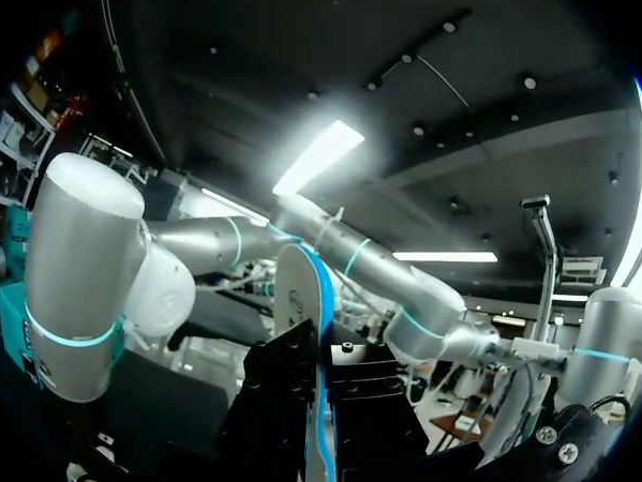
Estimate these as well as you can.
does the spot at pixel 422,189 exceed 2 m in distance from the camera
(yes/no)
yes

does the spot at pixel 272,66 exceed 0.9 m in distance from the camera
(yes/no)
yes

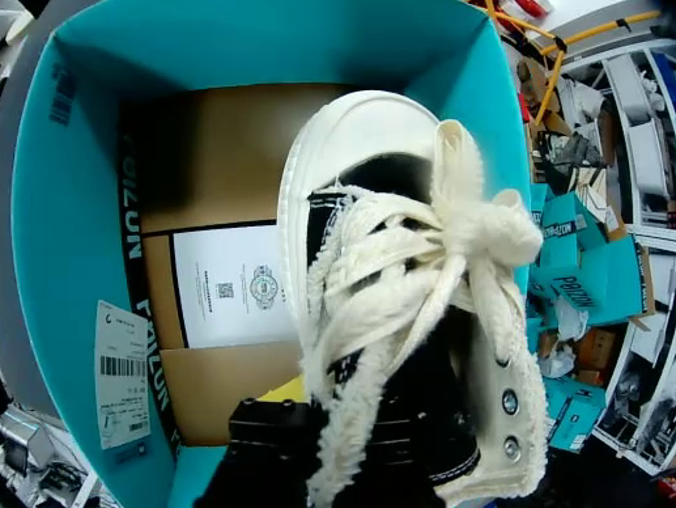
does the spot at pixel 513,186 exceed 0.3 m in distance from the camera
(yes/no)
no

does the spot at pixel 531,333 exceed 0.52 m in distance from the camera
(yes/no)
yes

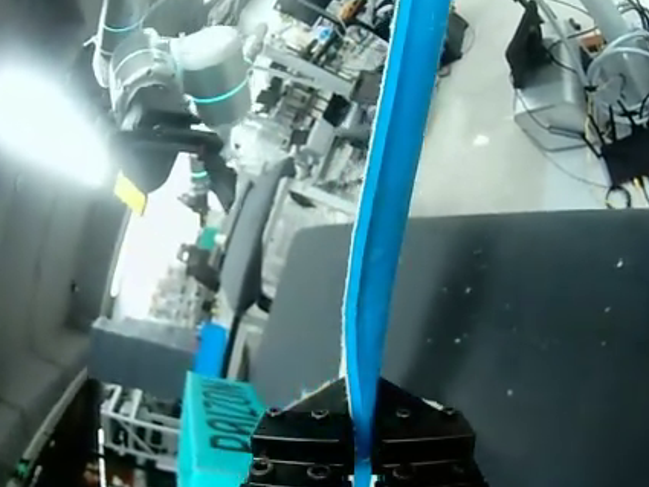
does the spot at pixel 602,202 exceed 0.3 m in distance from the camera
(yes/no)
yes

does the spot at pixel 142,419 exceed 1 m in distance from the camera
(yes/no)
yes

